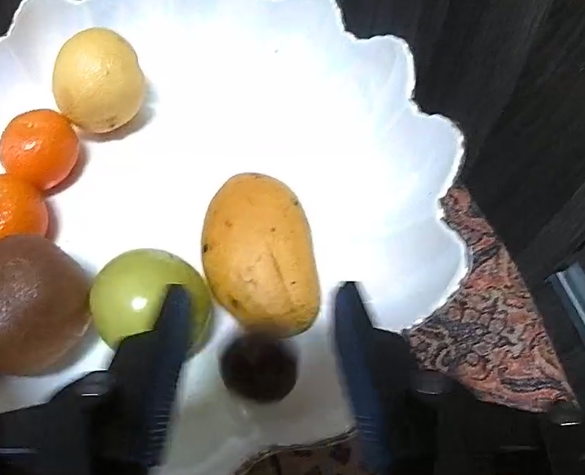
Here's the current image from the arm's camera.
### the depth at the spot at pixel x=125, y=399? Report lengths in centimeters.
In this image, the depth of the spot at pixel x=125, y=399 is roughly 7.8cm.

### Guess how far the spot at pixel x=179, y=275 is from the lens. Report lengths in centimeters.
The estimated depth of the spot at pixel x=179, y=275 from the camera is 17.2cm.

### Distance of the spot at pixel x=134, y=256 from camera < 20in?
yep

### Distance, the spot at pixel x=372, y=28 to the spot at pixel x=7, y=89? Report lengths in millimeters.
Between the spot at pixel x=372, y=28 and the spot at pixel x=7, y=89, the distance is 370mm.

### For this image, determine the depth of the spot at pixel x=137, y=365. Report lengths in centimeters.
The spot at pixel x=137, y=365 lies at roughly 8.6cm from the camera.

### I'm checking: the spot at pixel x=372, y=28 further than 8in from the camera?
yep

